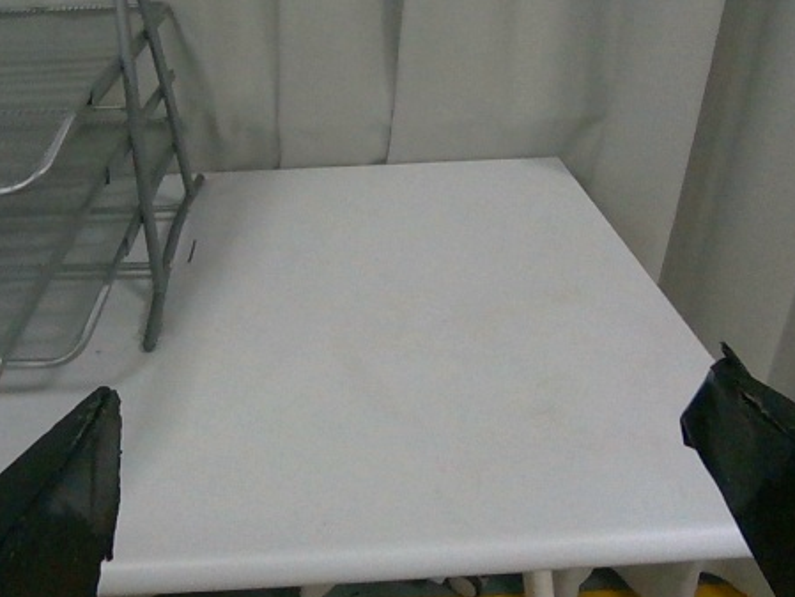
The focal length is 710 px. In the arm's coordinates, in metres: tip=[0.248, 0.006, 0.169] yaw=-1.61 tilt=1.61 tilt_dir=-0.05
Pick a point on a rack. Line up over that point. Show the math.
Rack: pixel (138, 137)
Going straight down, the gripper lands: below the picture
Gap right in the picture: about -0.142 m
Gap up in the picture: about 0.398 m
Picture right, in the arm's axes = (cos(yaw), sin(yaw)) = (cos(-1.61), sin(-1.61)) = (-0.039, -0.999)
Picture up, in the arm's axes = (-sin(yaw), cos(yaw)) = (0.999, -0.039)
Move = gap right * picture right + gap up * picture up = -0.142 * (-0.039, -0.999) + 0.398 * (0.999, -0.039) = (0.403, 0.126) m
New position = tip + move = (0.248, 0.006) + (0.403, 0.126) = (0.651, 0.132) m
Length of the move = sqrt(0.403^2 + 0.126^2) = 0.422 m
Lined up before the move (within 0.02 m)? 0.422 >= 0.02, so no
